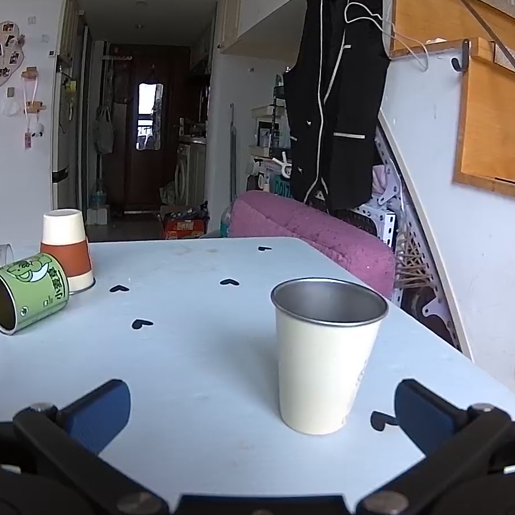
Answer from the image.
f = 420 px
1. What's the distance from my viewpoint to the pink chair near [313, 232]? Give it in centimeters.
89.8 centimeters
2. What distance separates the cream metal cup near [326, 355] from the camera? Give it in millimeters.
270 millimeters
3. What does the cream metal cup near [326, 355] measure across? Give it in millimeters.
66 millimeters
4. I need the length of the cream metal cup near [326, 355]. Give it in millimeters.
118 millimeters
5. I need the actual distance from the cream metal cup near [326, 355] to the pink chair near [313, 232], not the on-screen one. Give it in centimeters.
64.9 centimeters
